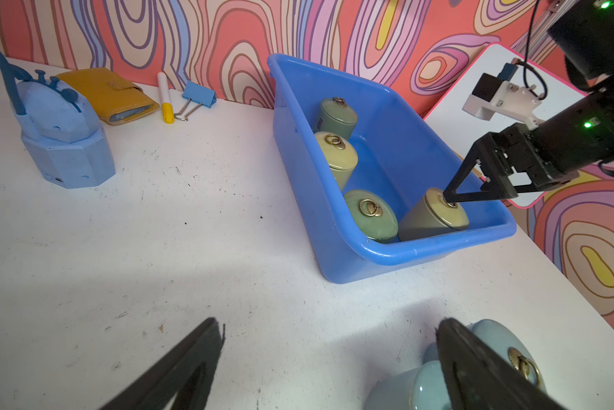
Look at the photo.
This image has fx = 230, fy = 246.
Operator: Compute the distance along the gripper's forward axis from the finger tips to the yellow canister located at 435,217.
Robot: 236 millimetres
Operator: left or right of the gripper, the yellow canister located at 435,217?
Robot: right
